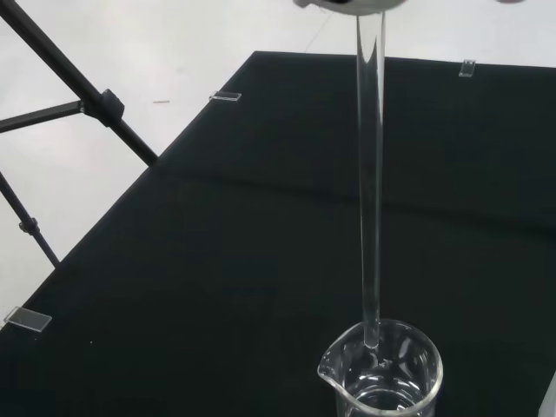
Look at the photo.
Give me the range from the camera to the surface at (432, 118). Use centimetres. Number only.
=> 68.7
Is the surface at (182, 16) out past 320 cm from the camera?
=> no
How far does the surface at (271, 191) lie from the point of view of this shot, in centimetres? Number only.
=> 61.5
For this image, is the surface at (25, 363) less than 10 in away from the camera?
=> no
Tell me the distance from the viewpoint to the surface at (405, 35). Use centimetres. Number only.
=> 185.2
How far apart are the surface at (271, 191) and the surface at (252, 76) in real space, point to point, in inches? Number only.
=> 11.5
